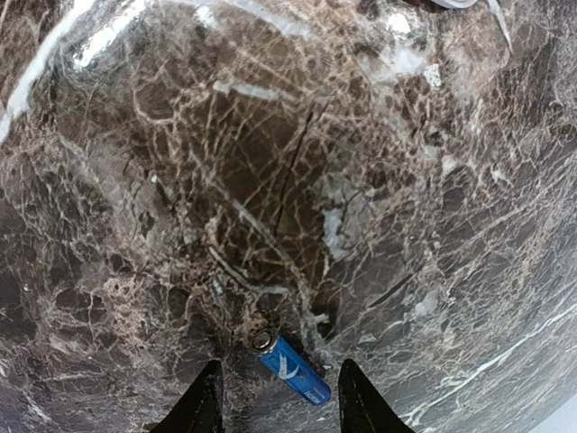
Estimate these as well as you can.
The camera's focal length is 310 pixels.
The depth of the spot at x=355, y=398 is 7 cm.
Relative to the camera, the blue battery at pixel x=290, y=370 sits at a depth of 9 cm.
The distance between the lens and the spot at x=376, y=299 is 9 cm.
